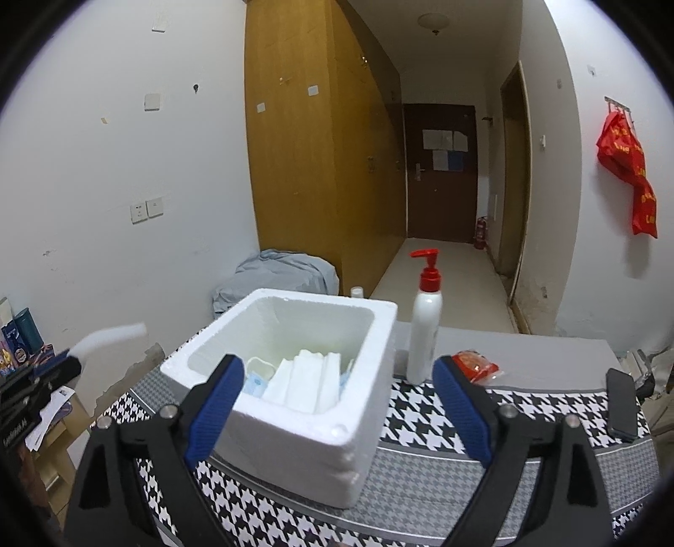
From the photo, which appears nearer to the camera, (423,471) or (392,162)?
(423,471)

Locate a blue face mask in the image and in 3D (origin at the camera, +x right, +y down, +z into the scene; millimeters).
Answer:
(253, 385), at (-92, 108, 256)

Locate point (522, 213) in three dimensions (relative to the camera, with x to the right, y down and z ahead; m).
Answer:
(1.855, -0.739, 2.035)

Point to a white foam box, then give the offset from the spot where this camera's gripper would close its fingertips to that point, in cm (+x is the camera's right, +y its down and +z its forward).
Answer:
(295, 438), offset (-2.7, 5.6, 0.8)

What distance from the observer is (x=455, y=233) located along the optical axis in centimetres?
347.9

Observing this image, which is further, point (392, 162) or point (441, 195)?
point (441, 195)

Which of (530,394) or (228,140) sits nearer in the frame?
(530,394)

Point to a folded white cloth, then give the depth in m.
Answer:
[306, 381], 0.259 m

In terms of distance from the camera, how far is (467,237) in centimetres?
342.5

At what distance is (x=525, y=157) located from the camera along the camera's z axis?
70.17 inches

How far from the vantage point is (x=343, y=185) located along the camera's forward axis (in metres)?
1.411

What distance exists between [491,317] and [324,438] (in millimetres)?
2063

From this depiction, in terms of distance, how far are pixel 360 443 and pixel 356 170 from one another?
65.59 inches

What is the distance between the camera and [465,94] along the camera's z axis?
2516 mm

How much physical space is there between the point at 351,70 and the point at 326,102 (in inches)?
20.42

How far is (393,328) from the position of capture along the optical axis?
0.767ft

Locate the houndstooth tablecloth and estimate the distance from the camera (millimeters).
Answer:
(426, 412), 309 millimeters

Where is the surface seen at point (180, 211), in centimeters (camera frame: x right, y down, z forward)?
(-77.7, -37.0, 106.9)

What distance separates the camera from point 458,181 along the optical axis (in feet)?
10.333

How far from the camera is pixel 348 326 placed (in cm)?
27.6

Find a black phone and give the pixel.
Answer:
[621,404]

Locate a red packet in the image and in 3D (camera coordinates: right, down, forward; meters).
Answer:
(474, 366), at (0.210, 0.123, 0.344)

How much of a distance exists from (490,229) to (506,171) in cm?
100.9
